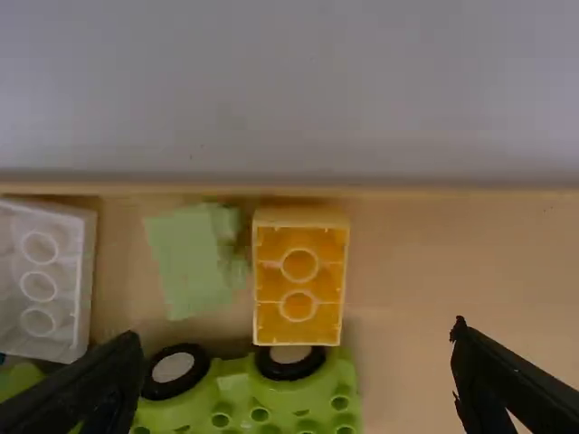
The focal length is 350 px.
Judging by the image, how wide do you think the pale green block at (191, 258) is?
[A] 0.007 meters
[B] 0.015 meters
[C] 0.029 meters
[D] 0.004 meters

[C]

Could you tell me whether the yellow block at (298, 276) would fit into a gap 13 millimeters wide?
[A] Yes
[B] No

[B]

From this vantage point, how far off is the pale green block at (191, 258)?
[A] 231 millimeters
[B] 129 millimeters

[B]

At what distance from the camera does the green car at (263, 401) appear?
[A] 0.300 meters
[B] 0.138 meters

[B]

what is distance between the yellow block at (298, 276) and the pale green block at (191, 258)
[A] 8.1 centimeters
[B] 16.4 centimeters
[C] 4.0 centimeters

[C]

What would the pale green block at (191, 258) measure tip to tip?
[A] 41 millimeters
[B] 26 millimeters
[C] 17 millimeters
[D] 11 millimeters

[A]

